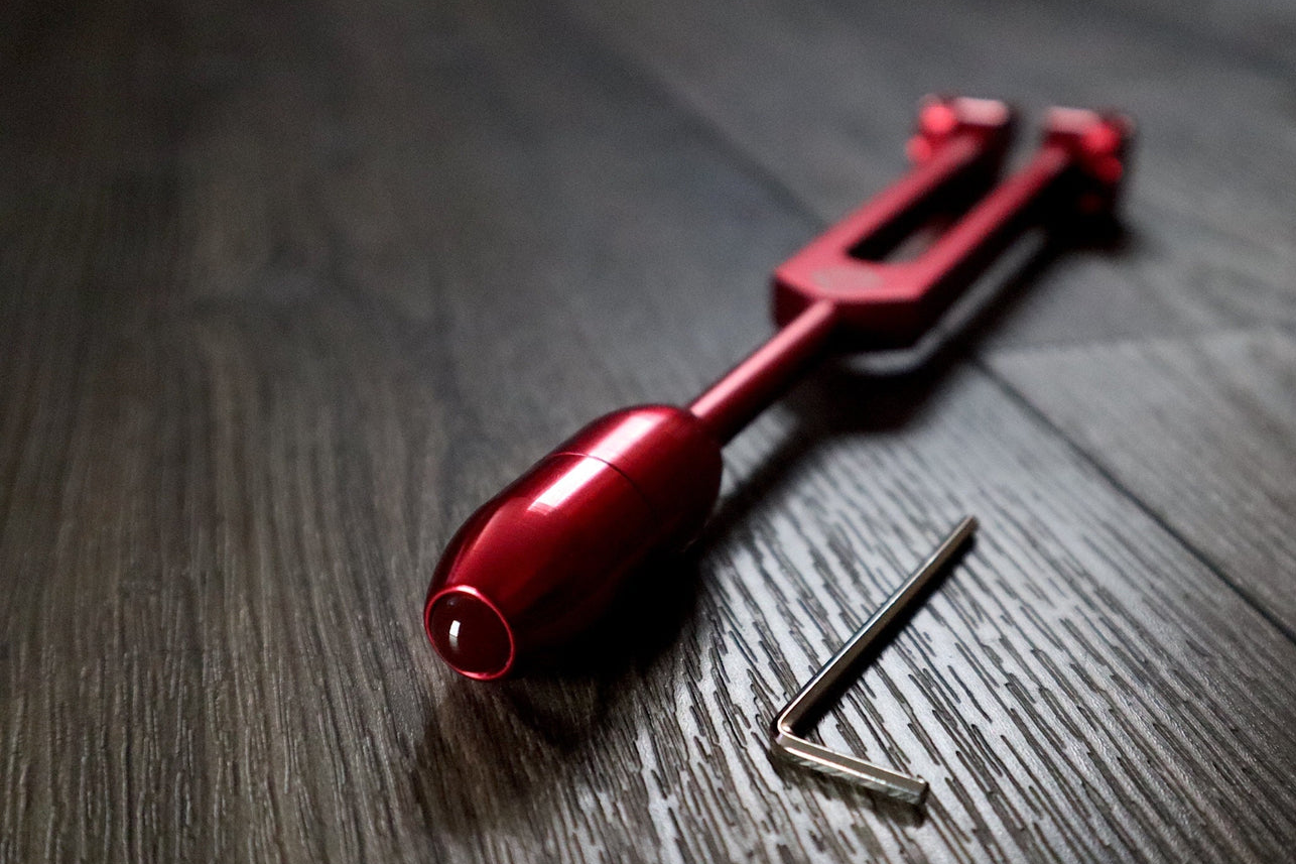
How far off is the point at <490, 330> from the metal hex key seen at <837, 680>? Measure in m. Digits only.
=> 0.109
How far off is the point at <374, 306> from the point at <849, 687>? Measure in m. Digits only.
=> 0.130
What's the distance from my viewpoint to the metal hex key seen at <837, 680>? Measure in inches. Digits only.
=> 8.1
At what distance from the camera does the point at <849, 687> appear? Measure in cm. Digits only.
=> 20.5
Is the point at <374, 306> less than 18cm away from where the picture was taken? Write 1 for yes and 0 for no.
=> 0
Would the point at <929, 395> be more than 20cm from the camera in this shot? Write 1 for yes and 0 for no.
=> 1
